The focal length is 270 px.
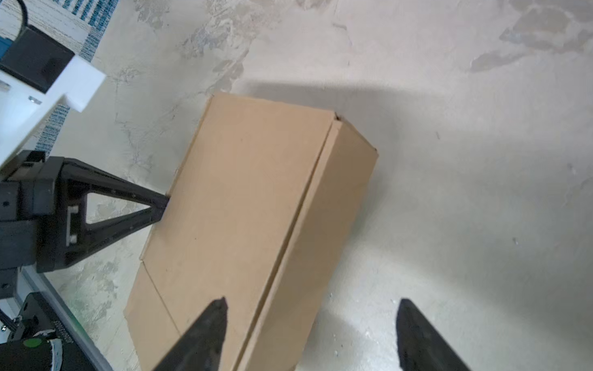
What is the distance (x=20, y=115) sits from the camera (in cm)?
17.4

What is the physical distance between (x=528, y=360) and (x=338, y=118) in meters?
0.17

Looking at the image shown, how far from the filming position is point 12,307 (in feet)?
1.41

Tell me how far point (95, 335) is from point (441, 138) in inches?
16.06

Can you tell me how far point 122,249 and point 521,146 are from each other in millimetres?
402

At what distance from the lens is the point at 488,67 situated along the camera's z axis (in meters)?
0.19

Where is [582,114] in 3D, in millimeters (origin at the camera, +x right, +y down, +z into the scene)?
(179, -42, 159)

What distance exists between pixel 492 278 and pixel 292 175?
139mm

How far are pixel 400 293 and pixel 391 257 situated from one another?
0.074ft

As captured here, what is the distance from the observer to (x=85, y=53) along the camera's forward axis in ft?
1.73

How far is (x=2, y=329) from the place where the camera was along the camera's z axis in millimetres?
416

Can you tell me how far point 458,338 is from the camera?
17.4cm

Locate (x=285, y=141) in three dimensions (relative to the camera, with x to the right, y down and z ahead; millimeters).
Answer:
(-6, -26, 168)

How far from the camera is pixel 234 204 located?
0.19 metres

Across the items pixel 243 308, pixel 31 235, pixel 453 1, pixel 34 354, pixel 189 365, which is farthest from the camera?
pixel 34 354

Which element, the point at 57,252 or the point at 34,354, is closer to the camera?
the point at 57,252

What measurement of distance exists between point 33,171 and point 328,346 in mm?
232

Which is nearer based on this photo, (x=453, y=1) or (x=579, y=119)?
(x=579, y=119)

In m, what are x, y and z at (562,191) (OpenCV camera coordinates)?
(0.162, 0.003, 0.159)

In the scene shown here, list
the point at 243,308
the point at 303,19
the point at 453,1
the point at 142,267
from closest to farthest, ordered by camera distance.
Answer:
the point at 243,308 → the point at 453,1 → the point at 142,267 → the point at 303,19

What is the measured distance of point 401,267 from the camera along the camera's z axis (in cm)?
19.5

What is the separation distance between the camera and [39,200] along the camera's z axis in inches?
7.14

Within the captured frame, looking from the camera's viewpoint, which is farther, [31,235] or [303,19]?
[303,19]
